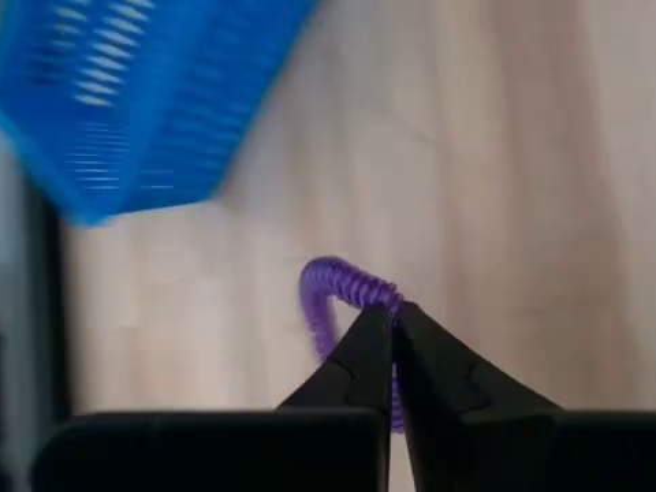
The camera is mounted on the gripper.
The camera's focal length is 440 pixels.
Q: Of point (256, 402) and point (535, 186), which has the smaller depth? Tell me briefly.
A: Going with point (535, 186).
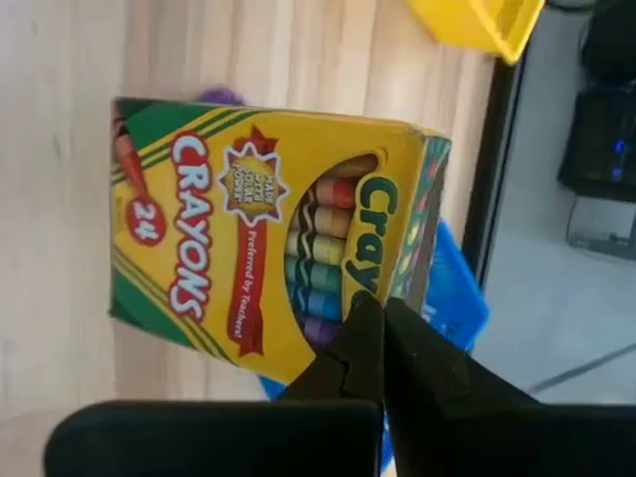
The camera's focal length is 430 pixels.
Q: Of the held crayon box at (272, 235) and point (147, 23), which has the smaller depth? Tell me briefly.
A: Going with the held crayon box at (272, 235).
